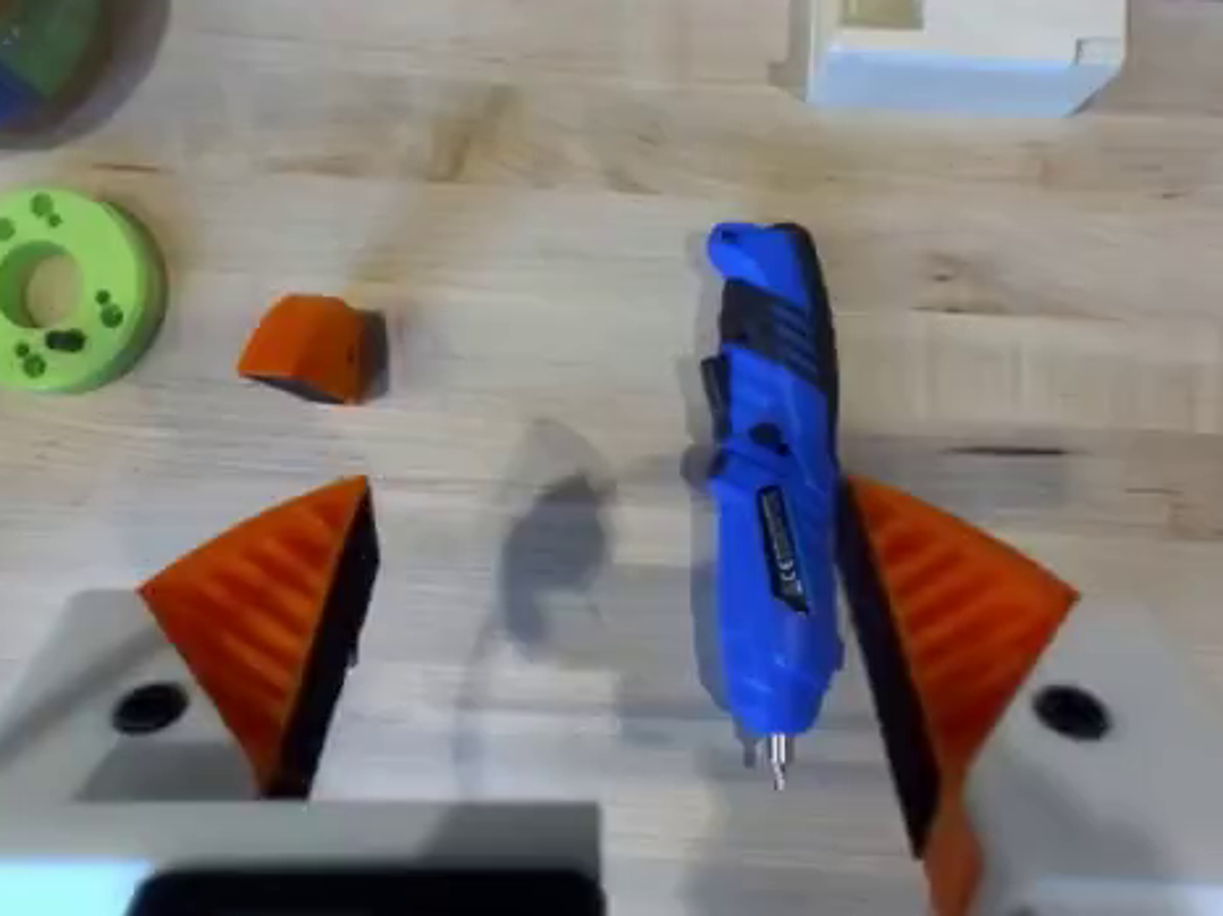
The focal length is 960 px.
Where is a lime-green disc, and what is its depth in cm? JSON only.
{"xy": [35, 227], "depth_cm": 40.6}
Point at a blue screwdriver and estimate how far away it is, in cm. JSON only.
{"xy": [770, 374], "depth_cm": 37.8}
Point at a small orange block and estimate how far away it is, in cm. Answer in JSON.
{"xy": [308, 355], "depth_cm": 34.7}
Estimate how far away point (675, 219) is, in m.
0.420
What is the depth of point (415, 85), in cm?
42.7
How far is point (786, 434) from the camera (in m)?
0.374
